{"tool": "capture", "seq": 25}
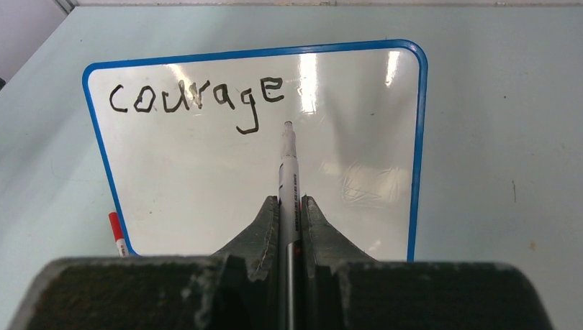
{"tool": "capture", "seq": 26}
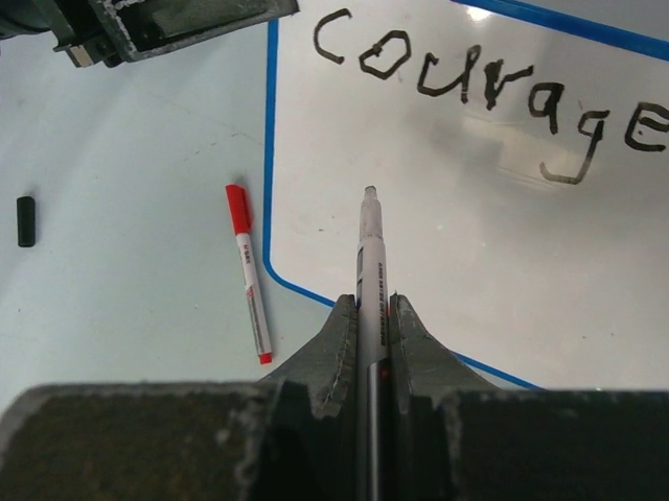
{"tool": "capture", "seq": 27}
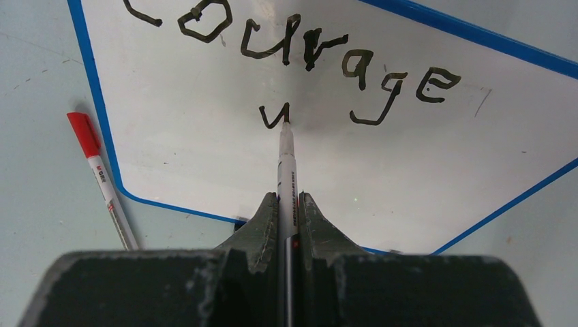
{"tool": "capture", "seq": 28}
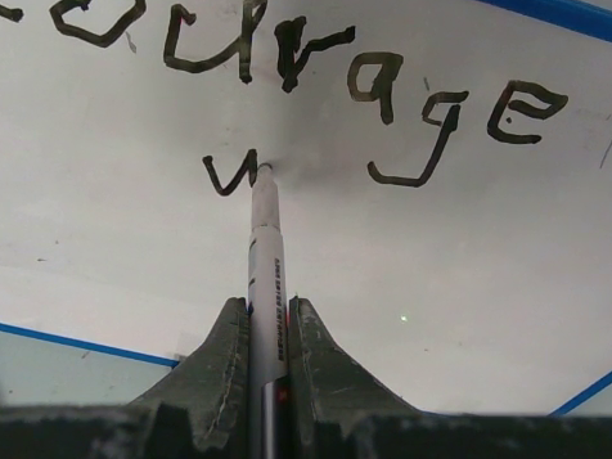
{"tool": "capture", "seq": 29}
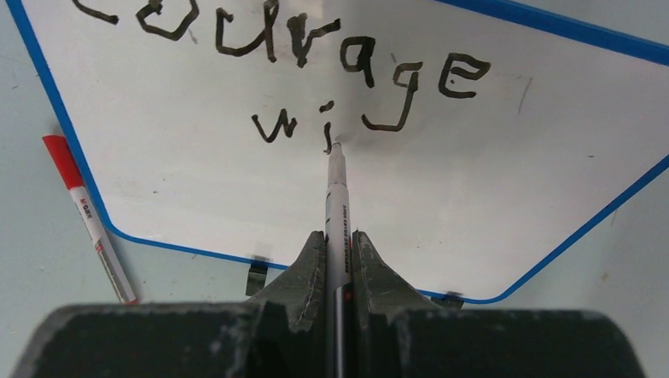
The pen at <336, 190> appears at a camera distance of 0.15 m.
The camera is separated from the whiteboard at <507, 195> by 0.20 m.
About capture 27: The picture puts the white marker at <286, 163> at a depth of 0.15 m.
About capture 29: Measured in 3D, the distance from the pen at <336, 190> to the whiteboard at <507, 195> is 0.11 m.
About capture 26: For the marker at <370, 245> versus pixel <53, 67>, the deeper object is pixel <53, 67>.
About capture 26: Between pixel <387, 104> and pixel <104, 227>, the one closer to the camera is pixel <387, 104>.
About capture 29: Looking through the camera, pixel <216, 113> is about 0.18 m away.
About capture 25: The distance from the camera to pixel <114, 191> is 0.32 m.
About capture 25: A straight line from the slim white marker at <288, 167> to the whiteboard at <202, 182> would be 0.16 m long.
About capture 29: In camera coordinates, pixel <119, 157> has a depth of 0.20 m.
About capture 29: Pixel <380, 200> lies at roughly 0.22 m from the camera.
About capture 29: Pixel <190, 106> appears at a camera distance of 0.17 m.
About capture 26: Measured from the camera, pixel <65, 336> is 0.38 m away.
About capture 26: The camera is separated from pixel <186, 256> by 0.37 m.
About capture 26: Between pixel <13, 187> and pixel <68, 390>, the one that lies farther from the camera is pixel <13, 187>.
